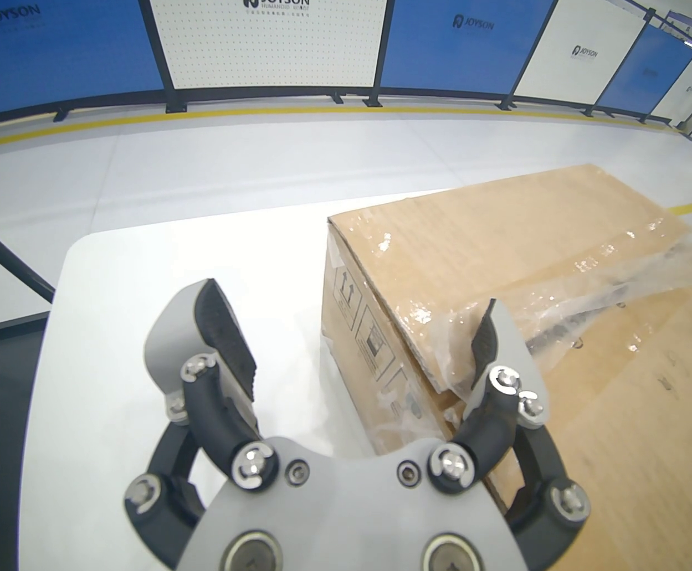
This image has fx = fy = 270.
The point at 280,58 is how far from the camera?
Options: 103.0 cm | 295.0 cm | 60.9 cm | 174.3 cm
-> 174.3 cm
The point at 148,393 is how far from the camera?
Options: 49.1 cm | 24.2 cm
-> 24.2 cm
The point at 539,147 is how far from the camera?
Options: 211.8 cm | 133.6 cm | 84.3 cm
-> 211.8 cm
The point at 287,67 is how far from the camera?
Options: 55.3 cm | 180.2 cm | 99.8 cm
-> 180.2 cm
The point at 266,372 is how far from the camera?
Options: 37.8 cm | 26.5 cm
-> 26.5 cm
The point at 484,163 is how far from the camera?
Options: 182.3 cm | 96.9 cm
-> 182.3 cm
